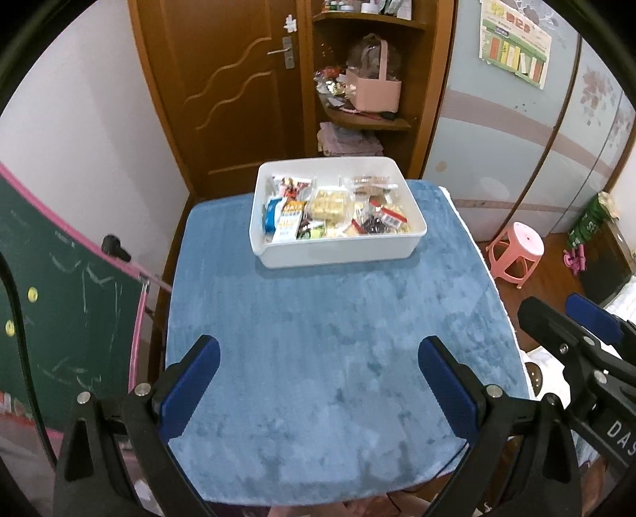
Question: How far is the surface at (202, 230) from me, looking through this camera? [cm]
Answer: about 53.1 centimetres

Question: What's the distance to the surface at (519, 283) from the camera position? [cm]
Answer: about 112.0 centimetres

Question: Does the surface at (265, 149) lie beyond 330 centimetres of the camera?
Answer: no

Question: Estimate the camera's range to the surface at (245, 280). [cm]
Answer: about 45.7 centimetres

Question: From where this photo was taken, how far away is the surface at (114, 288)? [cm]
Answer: about 49.8 centimetres

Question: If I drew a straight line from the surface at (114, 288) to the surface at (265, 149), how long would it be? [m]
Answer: about 1.220 metres

